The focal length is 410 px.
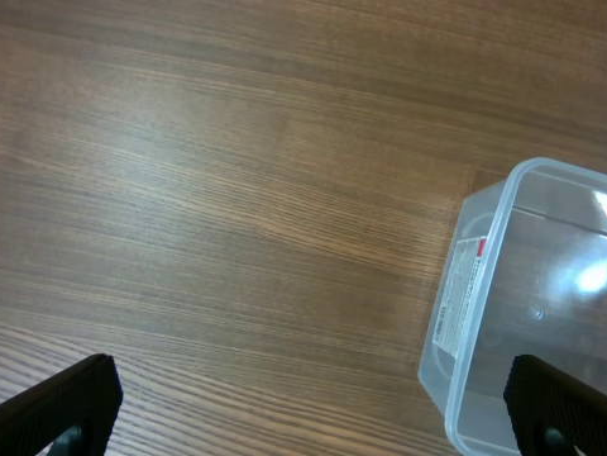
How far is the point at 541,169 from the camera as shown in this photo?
0.812 ft

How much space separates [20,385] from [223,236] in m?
0.197

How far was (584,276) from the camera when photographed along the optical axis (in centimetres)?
33.9

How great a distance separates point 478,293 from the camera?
24.1 centimetres

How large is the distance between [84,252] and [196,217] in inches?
3.70

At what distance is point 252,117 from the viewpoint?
0.342 metres

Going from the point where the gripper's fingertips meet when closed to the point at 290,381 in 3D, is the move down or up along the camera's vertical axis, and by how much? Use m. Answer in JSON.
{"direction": "down", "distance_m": 0.090}

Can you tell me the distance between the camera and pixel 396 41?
347 mm

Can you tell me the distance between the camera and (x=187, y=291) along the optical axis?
33.4 cm

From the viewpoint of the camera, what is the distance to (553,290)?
33.8 cm

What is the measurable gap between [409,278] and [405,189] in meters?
0.074

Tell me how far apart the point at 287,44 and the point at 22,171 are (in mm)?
240

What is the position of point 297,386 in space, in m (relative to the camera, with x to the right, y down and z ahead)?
(-0.004, 0.128, 0.331)

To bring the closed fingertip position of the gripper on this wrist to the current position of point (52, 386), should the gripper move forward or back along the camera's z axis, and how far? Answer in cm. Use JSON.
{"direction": "back", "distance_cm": 1.9}

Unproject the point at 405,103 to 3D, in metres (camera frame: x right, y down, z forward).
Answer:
(0.086, -0.105, 0.345)

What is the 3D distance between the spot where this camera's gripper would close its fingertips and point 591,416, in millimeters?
54

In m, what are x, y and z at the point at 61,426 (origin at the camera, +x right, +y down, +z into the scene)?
(-0.044, 0.036, 0.076)

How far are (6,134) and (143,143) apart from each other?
0.110 m

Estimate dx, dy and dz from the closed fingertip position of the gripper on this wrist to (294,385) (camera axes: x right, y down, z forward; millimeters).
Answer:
(-10, 93, 236)

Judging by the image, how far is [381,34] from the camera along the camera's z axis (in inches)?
13.68

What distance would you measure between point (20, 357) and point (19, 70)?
232 millimetres

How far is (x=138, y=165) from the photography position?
0.339m
